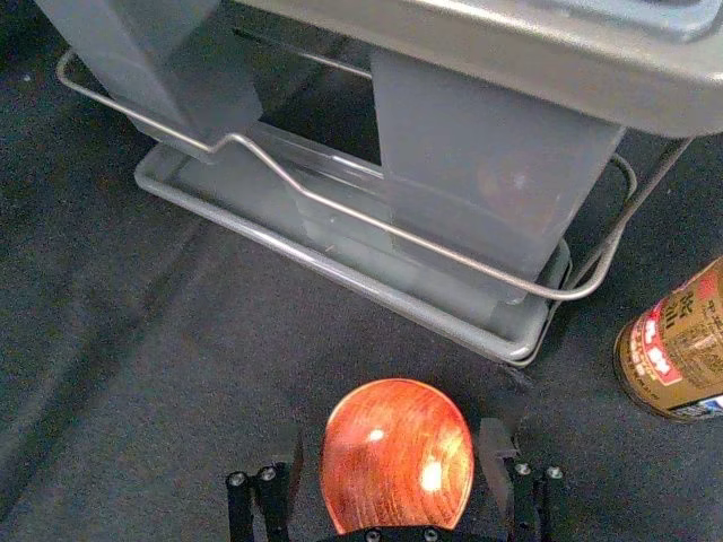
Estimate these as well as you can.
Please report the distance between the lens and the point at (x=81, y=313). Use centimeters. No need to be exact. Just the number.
24
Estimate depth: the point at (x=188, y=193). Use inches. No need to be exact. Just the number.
10
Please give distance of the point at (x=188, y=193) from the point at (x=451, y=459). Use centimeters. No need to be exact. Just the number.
20
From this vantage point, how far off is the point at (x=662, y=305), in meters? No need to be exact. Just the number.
0.17
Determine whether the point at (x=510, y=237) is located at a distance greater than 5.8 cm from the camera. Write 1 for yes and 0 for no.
1
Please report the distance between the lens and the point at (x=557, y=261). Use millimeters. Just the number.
215
